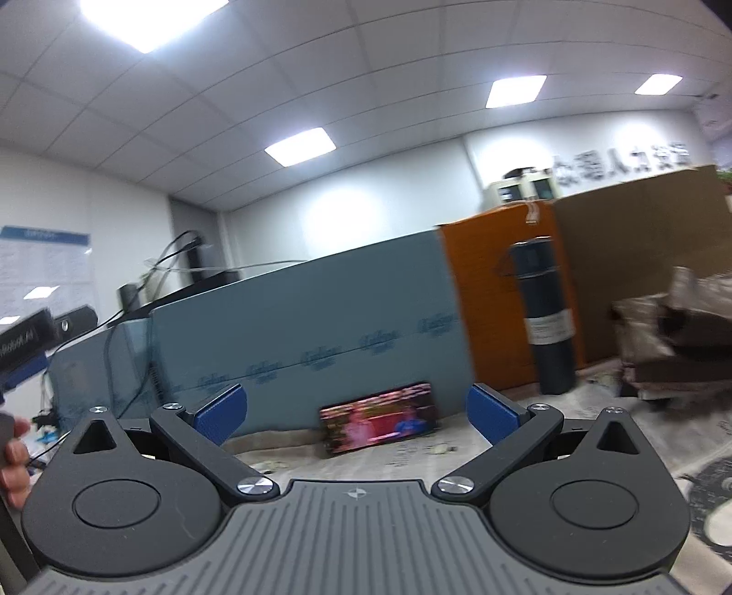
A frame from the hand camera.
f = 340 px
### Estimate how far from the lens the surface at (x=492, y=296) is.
499 mm

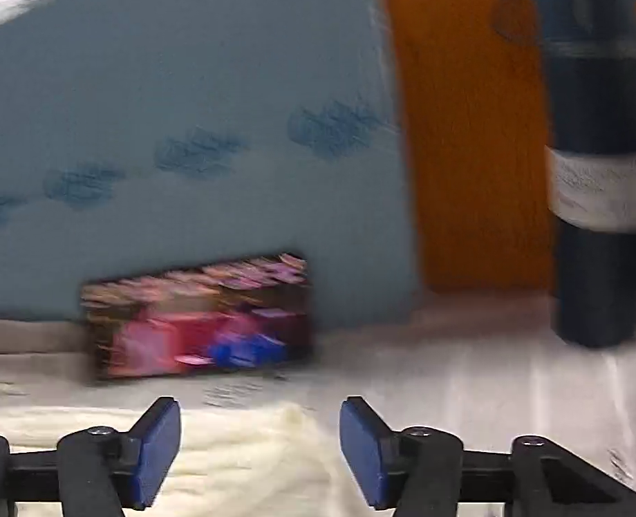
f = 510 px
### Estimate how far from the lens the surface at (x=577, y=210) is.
263 mm

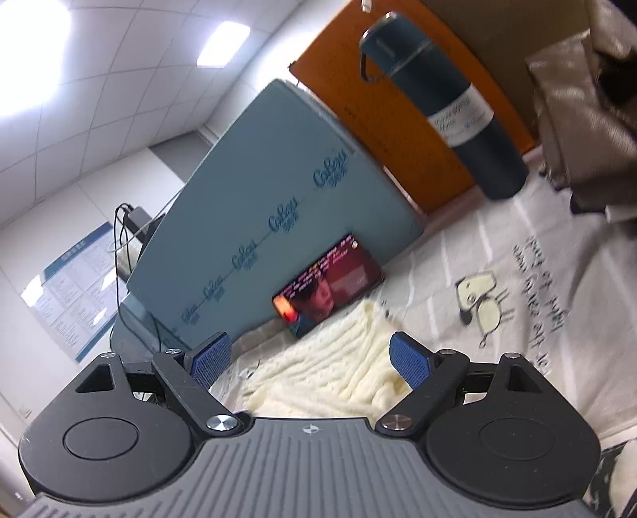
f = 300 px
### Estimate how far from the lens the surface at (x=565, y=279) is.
129 mm

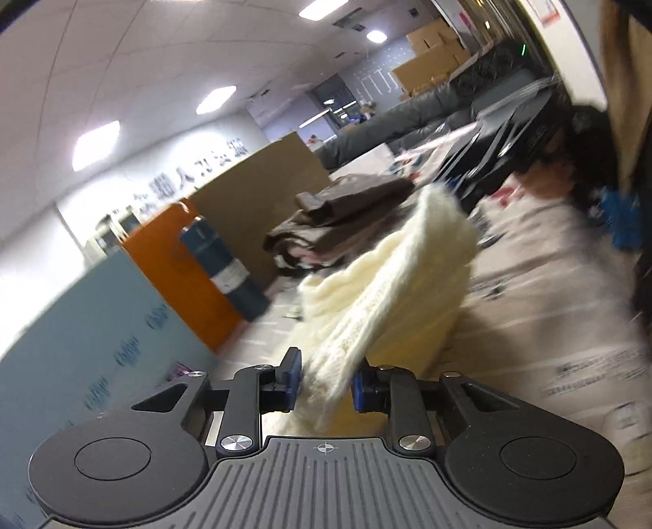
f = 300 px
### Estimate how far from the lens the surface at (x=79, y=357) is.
292 mm

